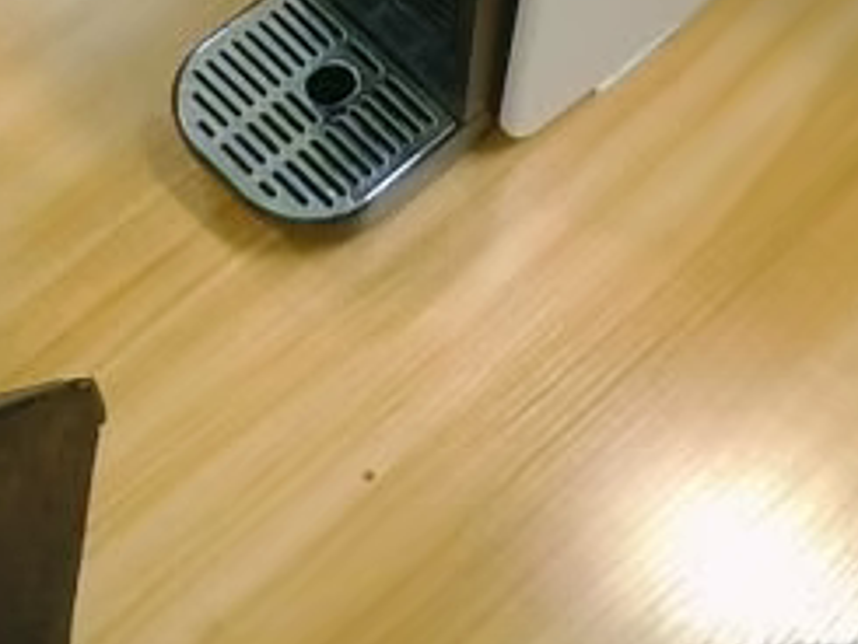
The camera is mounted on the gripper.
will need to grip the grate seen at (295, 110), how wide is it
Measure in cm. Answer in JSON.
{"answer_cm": 8.4}
